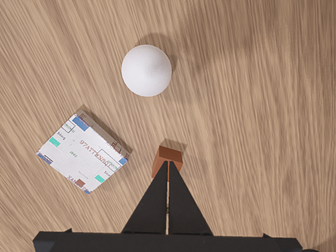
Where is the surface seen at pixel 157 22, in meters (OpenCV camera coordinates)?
(-0.014, -0.145, 0.268)

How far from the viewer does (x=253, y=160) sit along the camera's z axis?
34.8cm

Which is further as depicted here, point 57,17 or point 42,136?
point 42,136

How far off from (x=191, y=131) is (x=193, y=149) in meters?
0.035

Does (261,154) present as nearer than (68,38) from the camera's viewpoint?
No

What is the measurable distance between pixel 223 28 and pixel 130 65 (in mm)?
148

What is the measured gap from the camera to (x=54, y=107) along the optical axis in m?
0.304

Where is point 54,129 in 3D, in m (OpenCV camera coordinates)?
(-0.187, 0.006, 0.317)

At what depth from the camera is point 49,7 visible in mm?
259

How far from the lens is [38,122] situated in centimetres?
31.2

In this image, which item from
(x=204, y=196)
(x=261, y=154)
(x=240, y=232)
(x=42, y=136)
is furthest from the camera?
(x=240, y=232)

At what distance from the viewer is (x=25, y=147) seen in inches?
12.86

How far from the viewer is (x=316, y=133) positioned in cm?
33.3

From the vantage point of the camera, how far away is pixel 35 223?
0.382 m

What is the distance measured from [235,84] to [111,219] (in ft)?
1.128

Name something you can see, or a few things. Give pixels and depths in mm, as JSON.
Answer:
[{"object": "box", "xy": [83, 152], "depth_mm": 306}, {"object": "ball", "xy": [146, 70], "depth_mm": 226}, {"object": "cube", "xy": [166, 156], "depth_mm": 304}]

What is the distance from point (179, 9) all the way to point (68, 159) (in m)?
0.282

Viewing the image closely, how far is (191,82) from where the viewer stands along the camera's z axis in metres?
0.298
